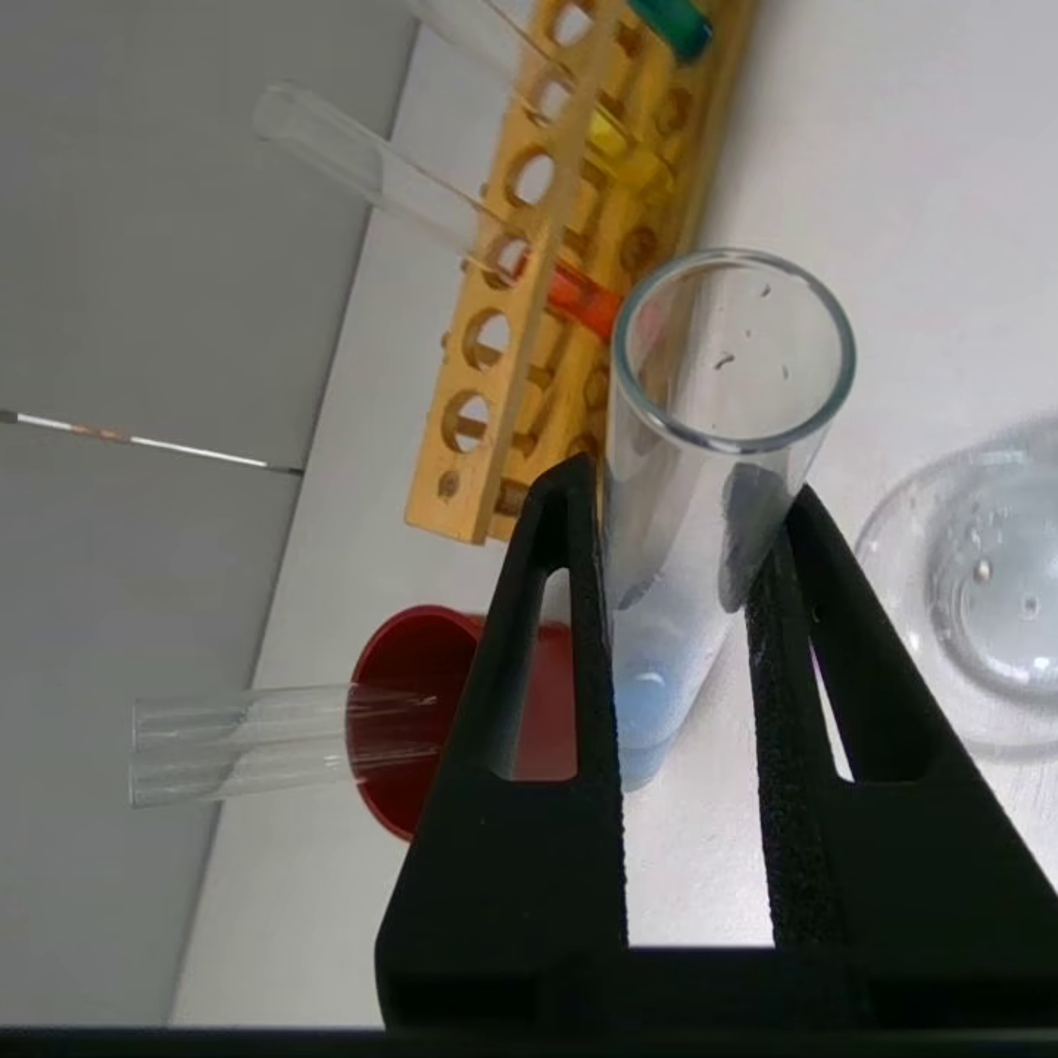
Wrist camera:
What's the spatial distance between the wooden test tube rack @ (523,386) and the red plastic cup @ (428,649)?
Close to 109 millimetres.

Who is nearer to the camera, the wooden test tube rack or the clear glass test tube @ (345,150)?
The clear glass test tube is closer to the camera.

